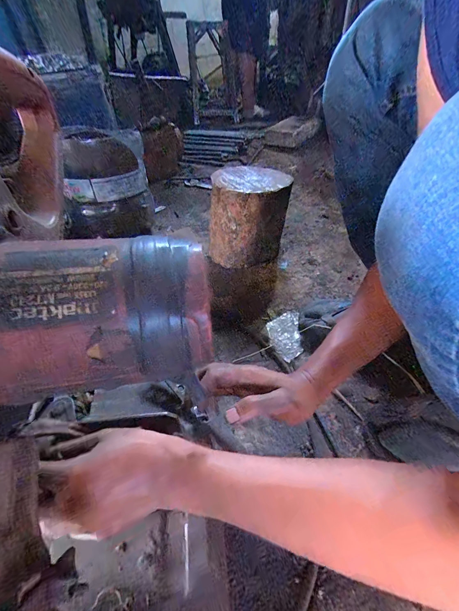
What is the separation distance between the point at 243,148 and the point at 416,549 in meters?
1.594

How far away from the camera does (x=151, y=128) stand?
111.0 cm

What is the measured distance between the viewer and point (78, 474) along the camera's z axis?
0.230 metres

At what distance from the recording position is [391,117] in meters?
0.325

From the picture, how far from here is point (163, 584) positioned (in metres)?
0.254

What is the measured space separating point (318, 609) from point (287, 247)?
69.7cm

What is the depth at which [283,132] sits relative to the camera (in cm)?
142.9

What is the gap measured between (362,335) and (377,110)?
10.59 inches

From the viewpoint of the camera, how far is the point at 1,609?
5.29 inches

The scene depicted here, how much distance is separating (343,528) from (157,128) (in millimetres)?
1353

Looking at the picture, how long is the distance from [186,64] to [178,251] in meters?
2.315

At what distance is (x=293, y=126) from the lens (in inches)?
56.09

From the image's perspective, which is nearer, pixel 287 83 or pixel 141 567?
pixel 141 567

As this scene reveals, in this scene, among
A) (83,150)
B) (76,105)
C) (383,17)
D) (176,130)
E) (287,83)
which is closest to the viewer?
(383,17)

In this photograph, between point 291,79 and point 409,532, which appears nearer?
point 409,532

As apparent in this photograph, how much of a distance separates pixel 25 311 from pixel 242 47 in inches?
100.12

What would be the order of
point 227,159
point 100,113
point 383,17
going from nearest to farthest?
point 383,17
point 100,113
point 227,159

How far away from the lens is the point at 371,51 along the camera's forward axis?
0.992 feet

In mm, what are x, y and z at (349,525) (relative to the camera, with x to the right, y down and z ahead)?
(81, 149, 185)

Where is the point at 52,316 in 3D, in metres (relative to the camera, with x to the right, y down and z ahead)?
(-0.097, 0.006, 0.151)

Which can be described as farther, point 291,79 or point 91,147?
point 291,79

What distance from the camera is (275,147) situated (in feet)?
4.665

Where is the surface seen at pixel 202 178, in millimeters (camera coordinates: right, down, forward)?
(-119, -554, 1200)
